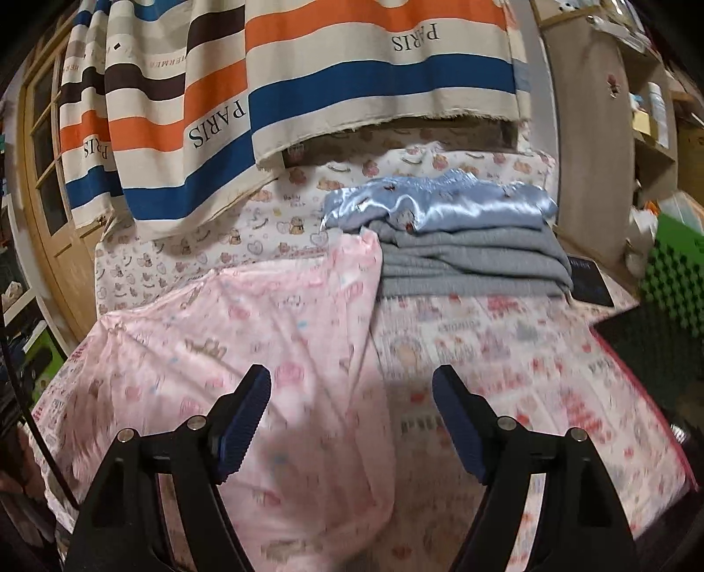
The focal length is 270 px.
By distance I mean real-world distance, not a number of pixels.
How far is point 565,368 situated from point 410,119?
547mm

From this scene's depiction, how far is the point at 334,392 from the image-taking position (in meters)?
0.20

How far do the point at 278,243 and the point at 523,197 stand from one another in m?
0.42

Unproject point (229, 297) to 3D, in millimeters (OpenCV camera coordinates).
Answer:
(-165, 1, 341)

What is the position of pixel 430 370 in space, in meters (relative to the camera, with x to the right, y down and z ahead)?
(0.064, 0.060, 0.209)

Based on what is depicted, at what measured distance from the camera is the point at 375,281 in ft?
0.87

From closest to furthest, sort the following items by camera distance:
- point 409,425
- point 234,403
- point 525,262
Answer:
1. point 234,403
2. point 409,425
3. point 525,262

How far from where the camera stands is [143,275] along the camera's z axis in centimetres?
52.7

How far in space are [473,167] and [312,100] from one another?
310mm

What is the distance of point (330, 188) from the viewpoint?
454mm

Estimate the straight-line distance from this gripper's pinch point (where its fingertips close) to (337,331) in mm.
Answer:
119

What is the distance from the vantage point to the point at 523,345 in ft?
0.68

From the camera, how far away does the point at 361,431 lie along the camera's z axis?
0.553ft

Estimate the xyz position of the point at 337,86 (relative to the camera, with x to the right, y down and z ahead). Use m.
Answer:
(-0.021, -0.309, 0.310)

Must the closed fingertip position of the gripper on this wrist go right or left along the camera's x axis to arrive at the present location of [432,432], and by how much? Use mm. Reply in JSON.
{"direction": "right", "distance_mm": 53}

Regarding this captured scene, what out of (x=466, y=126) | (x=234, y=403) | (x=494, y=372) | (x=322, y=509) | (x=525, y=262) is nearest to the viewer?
(x=234, y=403)

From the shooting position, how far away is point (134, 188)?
1.147ft

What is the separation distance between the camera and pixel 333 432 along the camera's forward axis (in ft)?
0.55

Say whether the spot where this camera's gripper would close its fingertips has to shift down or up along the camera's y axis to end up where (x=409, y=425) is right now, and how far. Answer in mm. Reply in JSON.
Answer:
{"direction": "down", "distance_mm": 51}

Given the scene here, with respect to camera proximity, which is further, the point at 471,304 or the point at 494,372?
the point at 471,304

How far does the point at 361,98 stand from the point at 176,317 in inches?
16.57

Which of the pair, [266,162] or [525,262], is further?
[266,162]

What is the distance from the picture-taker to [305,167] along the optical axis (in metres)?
0.44

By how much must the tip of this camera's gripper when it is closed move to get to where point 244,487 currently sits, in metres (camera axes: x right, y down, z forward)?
(-0.069, 0.084, 0.002)

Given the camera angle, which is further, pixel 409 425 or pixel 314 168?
pixel 314 168

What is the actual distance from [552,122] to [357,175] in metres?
0.46
